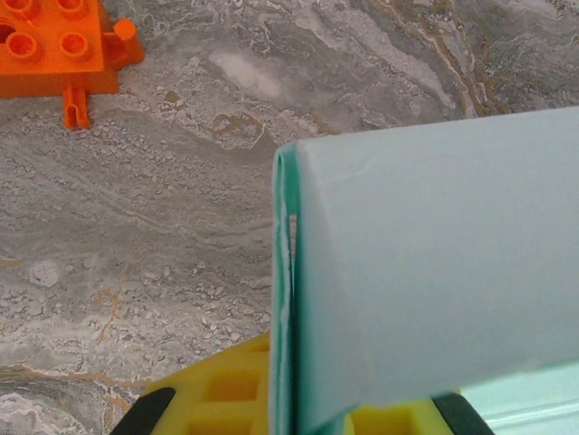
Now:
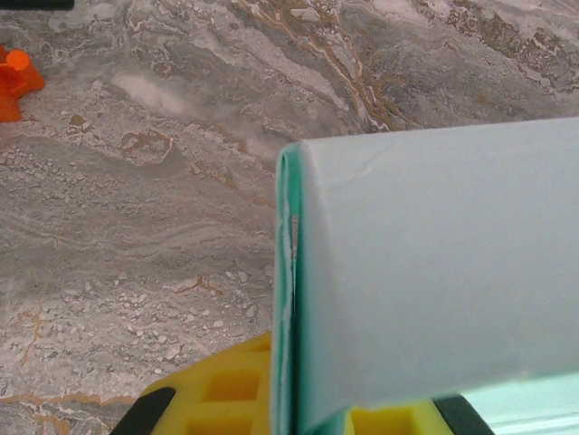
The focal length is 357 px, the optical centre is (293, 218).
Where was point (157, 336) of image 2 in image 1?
[230, 333]
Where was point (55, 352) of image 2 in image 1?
[130, 336]
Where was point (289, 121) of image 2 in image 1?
[389, 116]
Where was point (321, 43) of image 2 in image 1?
[432, 31]
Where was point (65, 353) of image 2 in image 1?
[139, 338]
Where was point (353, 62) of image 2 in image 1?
[465, 55]
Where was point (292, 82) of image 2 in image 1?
[396, 73]
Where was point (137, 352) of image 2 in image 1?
[209, 347]
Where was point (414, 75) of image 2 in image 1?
[534, 74]
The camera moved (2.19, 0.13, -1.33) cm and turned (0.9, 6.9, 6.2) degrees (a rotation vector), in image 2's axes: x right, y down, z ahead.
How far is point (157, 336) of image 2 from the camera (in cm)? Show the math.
Match in image 1: (230, 333)
Lens distortion: small
Corrected for the turn = (230, 333) rotated by (-0.9, -6.9, -6.2) degrees = (198, 351)
Parallax in x = 198 - 157 = 41 px
Pixels from centre = 198 - 293 = -95 px
Depth = (focal length × move right - pixels from centre × move ahead) / parallax = (357 × 2.19 - (-95) × (-1.33)) / 41 = (781.83 - 126.35) / 41 = 655.48 / 41 = 16.0 cm
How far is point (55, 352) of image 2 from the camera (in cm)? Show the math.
Match in image 1: (130, 336)
Lens distortion: small
Corrected for the turn = (130, 336) rotated by (-0.9, -6.9, -6.2) degrees = (89, 371)
Parallax in x = 89 - 55 = 34 px
Pixels from centre = 89 - 293 = -204 px
Depth = (focal length × move right - pixels from centre × move ahead) / parallax = (357 × 2.19 - (-204) × (-1.33)) / 34 = (781.83 - 271.32) / 34 = 510.51 / 34 = 15.0 cm
